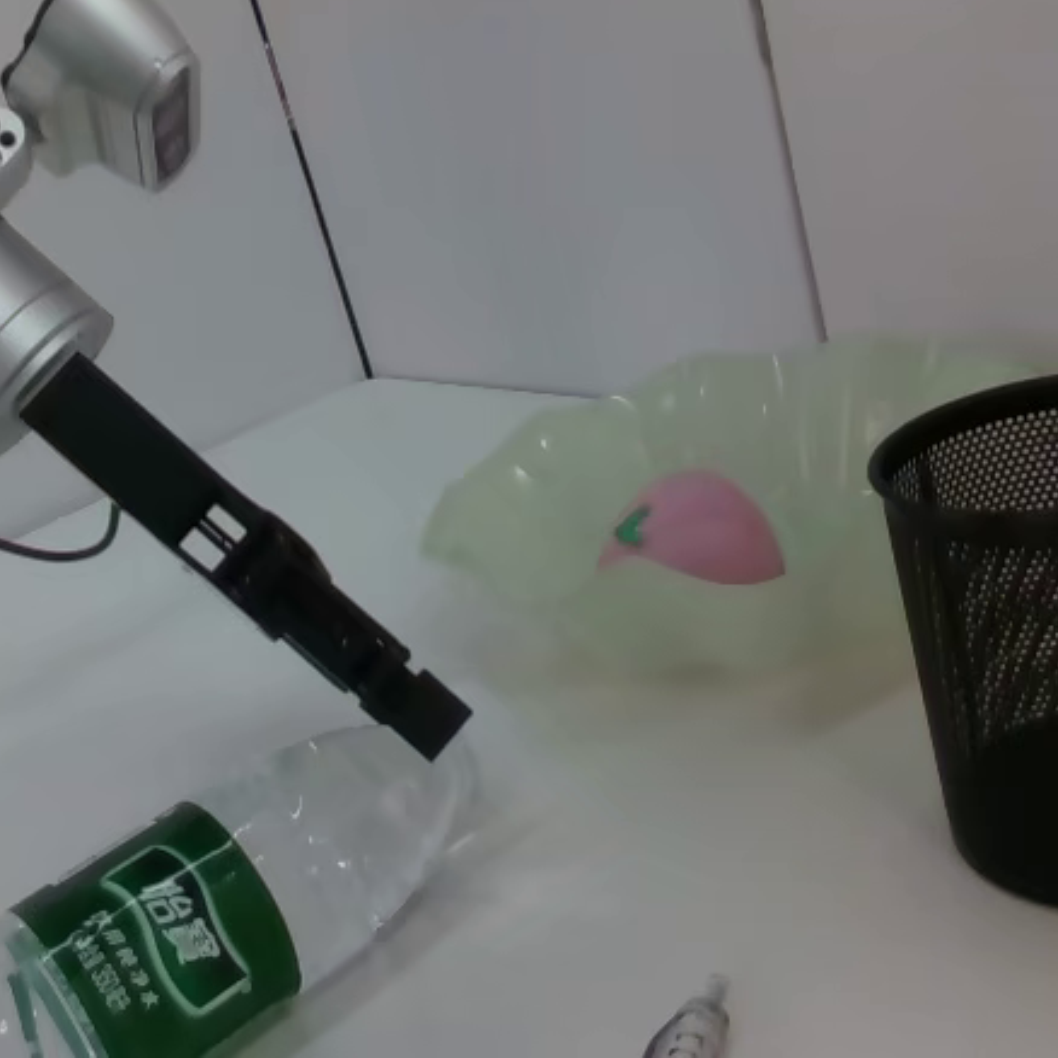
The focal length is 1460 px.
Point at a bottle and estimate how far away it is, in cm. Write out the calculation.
Position in the image: (257, 887)
Edge pixels: (152, 821), (267, 1009)
Span in pixels = √((267 - 152)² + (1009 - 821)²) = 220 px
Real span ≈ 5.7 cm
Distance from the camera = focal length · real span / span in pixels = 1460 · 5.7 / 220 = 37.8 cm
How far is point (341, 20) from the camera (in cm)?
84.6
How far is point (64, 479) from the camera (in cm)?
92.6
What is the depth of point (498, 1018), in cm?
36.8
